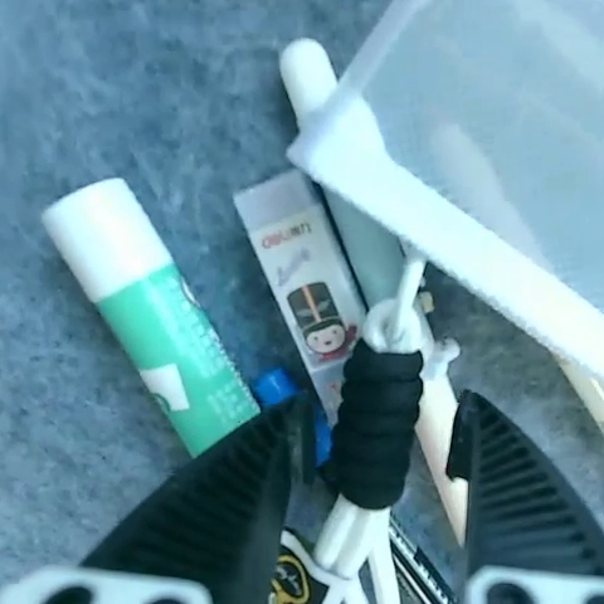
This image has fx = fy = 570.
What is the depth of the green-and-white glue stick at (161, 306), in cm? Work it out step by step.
Actual size ≈ 1.8 cm
Endpoints: (115, 335), (189, 289)
Apparent size = sqrt((189 - 115)^2 + (335 - 289)^2) = 87 px
Depth = focal length * actual size / apparent size = 570 * 1.8 / 87 = 11.8 cm
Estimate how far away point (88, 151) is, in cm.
13.0
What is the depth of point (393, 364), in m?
0.113
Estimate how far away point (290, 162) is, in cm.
13.0
